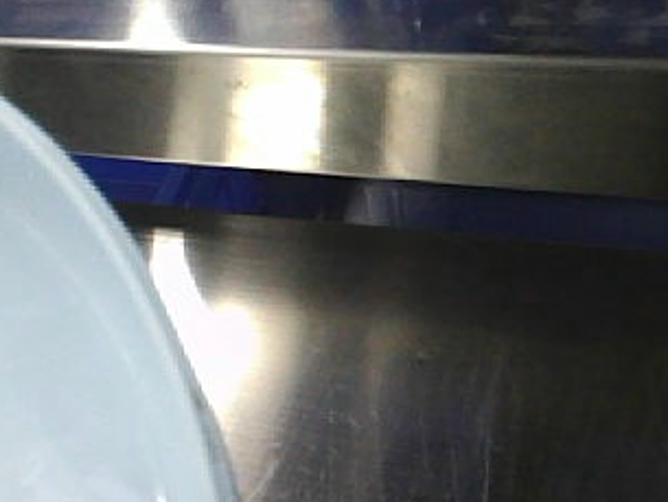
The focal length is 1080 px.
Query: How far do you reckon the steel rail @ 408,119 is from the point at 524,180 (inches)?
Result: 1.8 in.
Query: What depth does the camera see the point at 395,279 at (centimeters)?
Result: 47.6 cm.
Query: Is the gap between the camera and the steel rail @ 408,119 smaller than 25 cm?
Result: No.
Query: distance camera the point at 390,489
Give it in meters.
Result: 0.400 m.
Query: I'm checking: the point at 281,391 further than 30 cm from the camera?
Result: Yes.
